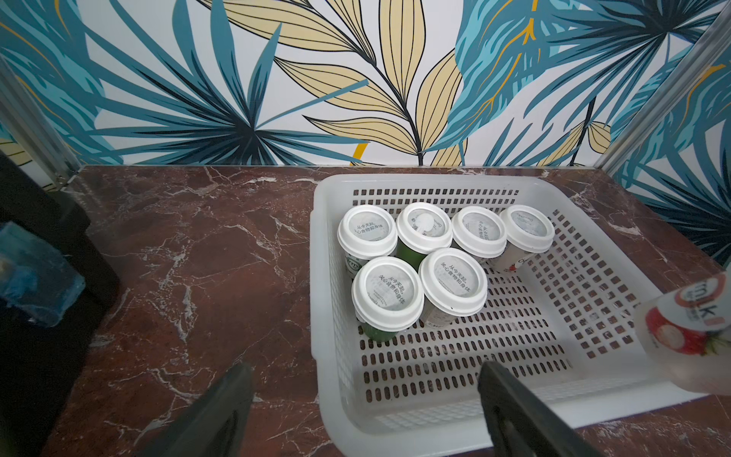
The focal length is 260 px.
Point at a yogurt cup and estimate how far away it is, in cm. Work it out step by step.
Pixel: (366, 229)
Opposite edges: (341, 246), (395, 230)
Size in pixels = √((395 − 341)² + (246 − 230)²) = 56 px
Physical size ≈ 6.6 cm
Distance = focal length × physical size / size in pixels = 260 × 6.6 / 56 = 30.6 cm
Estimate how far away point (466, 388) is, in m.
0.275
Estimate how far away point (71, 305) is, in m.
0.219
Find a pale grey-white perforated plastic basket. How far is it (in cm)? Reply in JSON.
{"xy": [552, 324], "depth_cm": 34.0}
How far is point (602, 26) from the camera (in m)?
0.471
